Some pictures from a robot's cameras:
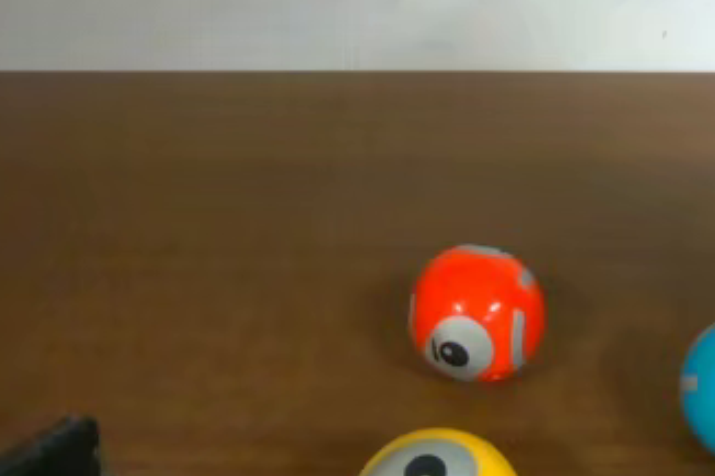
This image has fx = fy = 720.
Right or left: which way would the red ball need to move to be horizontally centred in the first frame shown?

left

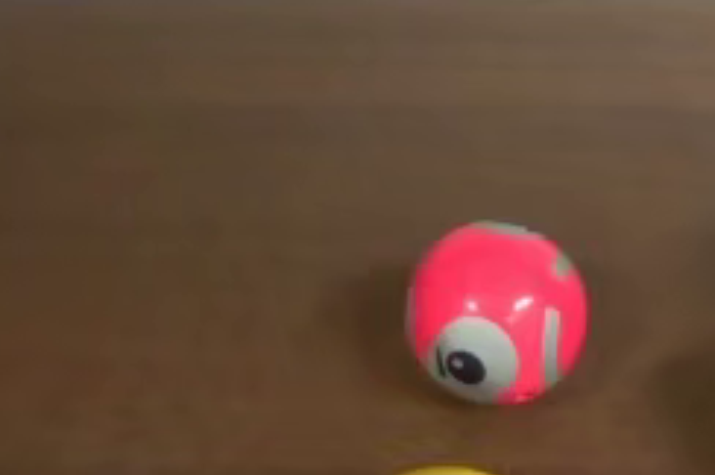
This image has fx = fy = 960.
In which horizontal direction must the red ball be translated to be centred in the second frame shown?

left

